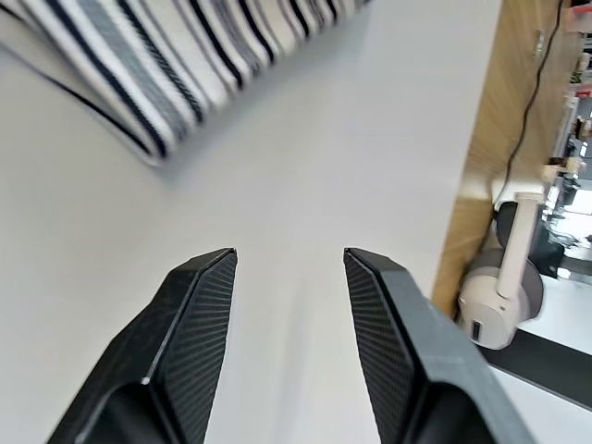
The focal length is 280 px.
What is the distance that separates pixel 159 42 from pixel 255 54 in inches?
1.44

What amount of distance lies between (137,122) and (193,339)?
6.8cm

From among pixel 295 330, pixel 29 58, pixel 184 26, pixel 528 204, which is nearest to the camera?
pixel 29 58

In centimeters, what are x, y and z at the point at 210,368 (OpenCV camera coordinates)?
(-2.3, 3.5, 7.5)

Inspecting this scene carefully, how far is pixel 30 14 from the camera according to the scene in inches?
2.54

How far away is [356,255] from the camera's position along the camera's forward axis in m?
0.088

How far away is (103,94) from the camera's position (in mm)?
80

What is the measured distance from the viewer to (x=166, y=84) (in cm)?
9.0

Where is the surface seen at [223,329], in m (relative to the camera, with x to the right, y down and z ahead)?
(-0.023, 0.029, 0.088)

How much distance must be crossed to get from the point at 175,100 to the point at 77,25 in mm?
29

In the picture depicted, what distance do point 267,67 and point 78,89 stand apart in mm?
67

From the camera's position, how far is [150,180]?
9.3 centimetres

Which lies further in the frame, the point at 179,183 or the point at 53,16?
the point at 179,183

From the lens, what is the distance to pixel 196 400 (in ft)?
0.216

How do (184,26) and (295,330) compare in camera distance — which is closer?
(184,26)

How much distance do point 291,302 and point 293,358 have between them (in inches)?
1.48

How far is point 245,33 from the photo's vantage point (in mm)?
105

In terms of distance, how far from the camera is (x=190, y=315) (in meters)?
0.064

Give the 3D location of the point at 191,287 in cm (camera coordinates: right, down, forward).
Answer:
(-2.4, 1.2, 6.6)

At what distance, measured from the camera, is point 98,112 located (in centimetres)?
8.0

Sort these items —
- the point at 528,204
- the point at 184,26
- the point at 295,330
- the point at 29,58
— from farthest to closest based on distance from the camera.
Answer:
the point at 528,204, the point at 295,330, the point at 184,26, the point at 29,58

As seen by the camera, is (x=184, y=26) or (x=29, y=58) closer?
(x=29, y=58)
